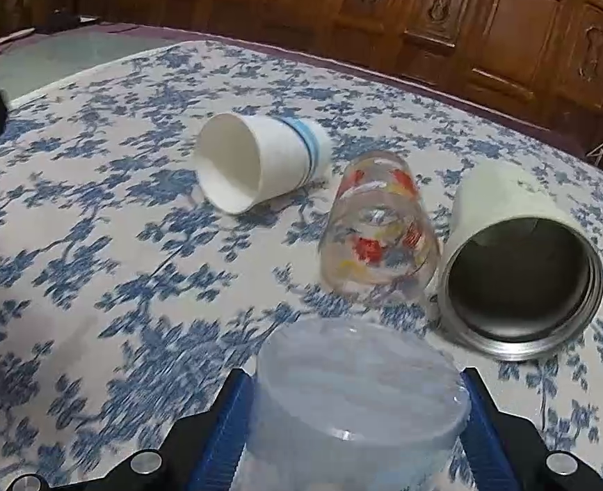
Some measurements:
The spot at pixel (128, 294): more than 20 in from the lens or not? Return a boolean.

False

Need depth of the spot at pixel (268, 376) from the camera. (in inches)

4.0 in

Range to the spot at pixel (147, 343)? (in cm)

20.0 cm

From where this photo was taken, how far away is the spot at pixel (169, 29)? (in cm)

141.1 cm

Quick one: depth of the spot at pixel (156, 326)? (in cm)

21.0 cm

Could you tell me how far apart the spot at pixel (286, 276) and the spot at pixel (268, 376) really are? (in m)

0.155 m

